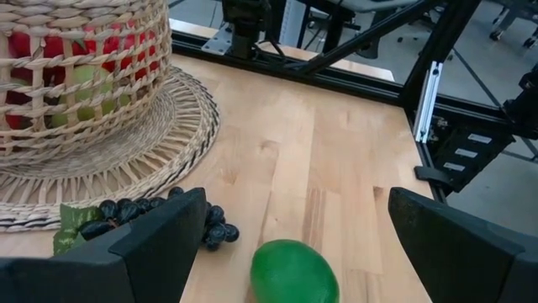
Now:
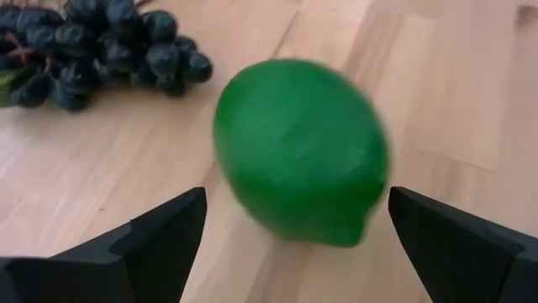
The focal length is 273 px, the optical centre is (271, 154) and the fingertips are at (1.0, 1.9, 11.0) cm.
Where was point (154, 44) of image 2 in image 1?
[214, 225]
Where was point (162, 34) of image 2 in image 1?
[217, 220]
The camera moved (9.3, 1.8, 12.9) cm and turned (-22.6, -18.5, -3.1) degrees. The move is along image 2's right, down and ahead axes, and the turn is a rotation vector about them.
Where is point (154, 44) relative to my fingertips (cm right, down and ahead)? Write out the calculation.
Match in image 1: (214, 225)
Lens distortion: small
With the camera's turn undone = (214, 225) rotated by (22.6, 18.5, 3.1) degrees = (304, 114)
Shift in x = 304 - 154 = 150 px
Pixels from centre = 304 - 271 = 33 px
Depth = (focal length * move right - pixels from centre * move ahead) / shift = (273 * 9.3 - 33 * 12.9) / 150 = (2538.9 - 425.7) / 150 = 2113.2 / 150 = 14.1 cm
Right of the camera = (x - centre x) * depth / focal length = (154 - 271) * 14.1 / 273 = -6.0 cm
Down from the camera = (y - centre y) * depth / focal length = (44 - 154) * 14.1 / 273 = -5.7 cm
Offset = (right, down, depth) - fingertips = (-6.0, -5.7, 14.1) - (1.0, 1.9, 11.0) = (-7.0, -7.6, 3.1) cm
Between the fingers? no
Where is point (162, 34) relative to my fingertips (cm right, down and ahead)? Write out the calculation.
Match in image 1: (217, 220)
Lens distortion: small
With the camera's turn undone = (217, 220) rotated by (22.6, 18.5, 3.1) degrees = (307, 109)
Shift in x = 307 - 162 = 145 px
Pixels from centre = 307 - 271 = 36 px
Depth = (focal length * move right - pixels from centre * move ahead) / shift = (273 * 9.3 - 36 * 12.9) / 145 = (2538.9 - 464.4) / 145 = 2074.5 / 145 = 14.3 cm
Right of the camera = (x - centre x) * depth / focal length = (162 - 271) * 14.3 / 273 = -5.7 cm
Down from the camera = (y - centre y) * depth / focal length = (34 - 154) * 14.3 / 273 = -6.3 cm
Offset = (right, down, depth) - fingertips = (-5.7, -6.3, 14.3) - (1.0, 1.9, 11.0) = (-6.7, -8.2, 3.3) cm
Between the fingers? no
